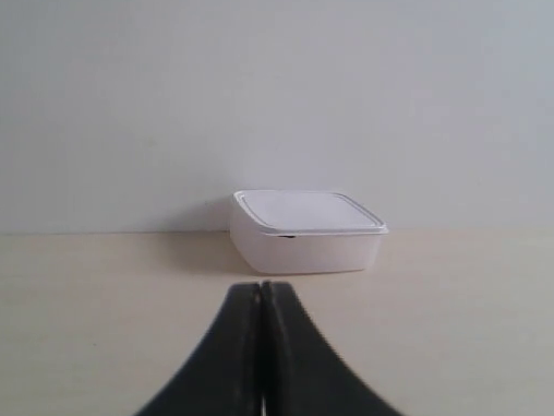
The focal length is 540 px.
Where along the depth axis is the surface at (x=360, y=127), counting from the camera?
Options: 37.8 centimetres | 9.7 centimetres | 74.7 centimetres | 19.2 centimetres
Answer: 74.7 centimetres
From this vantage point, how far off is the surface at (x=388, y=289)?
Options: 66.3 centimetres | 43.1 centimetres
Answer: 66.3 centimetres
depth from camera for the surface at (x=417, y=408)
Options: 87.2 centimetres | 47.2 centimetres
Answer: 47.2 centimetres
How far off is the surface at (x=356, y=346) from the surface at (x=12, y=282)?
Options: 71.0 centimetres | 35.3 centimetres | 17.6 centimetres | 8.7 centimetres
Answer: 35.3 centimetres
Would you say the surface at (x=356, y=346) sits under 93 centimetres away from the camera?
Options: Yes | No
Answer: Yes
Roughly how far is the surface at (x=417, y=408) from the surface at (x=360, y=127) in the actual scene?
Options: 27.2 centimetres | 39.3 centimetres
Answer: 39.3 centimetres
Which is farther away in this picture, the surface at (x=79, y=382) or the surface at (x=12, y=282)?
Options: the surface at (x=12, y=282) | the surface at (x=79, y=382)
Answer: the surface at (x=12, y=282)
